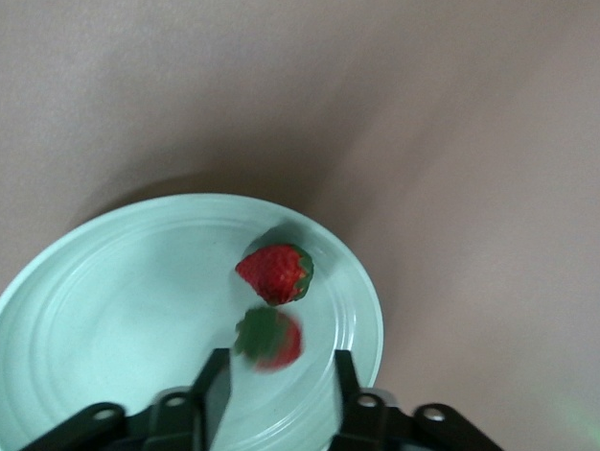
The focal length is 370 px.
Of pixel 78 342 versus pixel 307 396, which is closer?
pixel 78 342

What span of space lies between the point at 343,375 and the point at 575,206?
0.745ft

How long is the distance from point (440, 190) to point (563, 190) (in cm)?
9.9

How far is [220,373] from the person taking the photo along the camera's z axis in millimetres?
144

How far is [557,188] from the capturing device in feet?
0.810

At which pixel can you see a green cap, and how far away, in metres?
(304,269), 0.182 metres

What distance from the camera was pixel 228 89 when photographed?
0.173 metres

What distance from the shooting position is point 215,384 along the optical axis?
0.447ft

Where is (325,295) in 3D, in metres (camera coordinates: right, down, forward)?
(0.015, 0.040, 0.214)

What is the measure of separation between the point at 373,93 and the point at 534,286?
196 mm

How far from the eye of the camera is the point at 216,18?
162 mm

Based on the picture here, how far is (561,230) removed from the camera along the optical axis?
0.856ft

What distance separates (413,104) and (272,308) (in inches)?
5.20

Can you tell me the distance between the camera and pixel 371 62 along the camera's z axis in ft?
0.611

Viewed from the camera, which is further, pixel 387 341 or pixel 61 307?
pixel 387 341

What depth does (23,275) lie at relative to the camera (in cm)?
14.9

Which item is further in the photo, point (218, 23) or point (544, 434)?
point (544, 434)

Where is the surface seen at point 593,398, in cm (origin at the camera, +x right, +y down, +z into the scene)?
(28.1, 16.5, 34.8)
